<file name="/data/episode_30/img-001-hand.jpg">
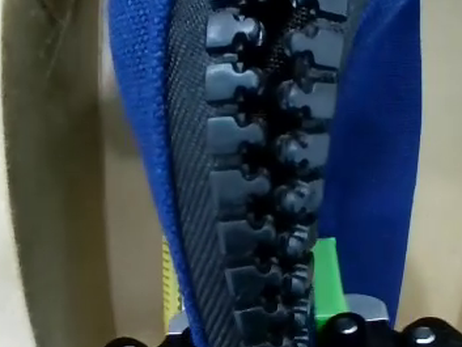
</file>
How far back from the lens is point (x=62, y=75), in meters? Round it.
0.14
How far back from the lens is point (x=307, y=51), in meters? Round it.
0.07
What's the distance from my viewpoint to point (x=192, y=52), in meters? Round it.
0.07
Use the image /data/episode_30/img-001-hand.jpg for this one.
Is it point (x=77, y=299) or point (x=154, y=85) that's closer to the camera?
point (x=154, y=85)
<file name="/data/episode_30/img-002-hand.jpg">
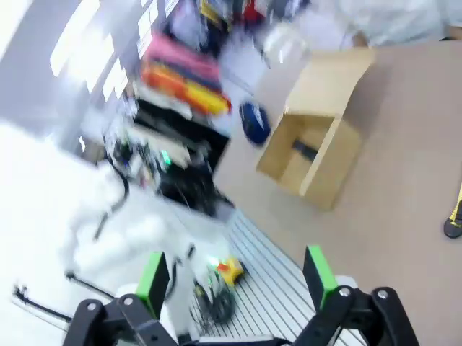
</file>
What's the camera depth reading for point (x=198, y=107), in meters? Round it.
2.04
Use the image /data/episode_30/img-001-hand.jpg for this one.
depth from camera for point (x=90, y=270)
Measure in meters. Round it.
0.18
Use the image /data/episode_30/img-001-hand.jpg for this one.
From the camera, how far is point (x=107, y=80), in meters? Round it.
0.18
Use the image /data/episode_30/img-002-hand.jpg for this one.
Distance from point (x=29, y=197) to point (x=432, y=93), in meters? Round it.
2.25
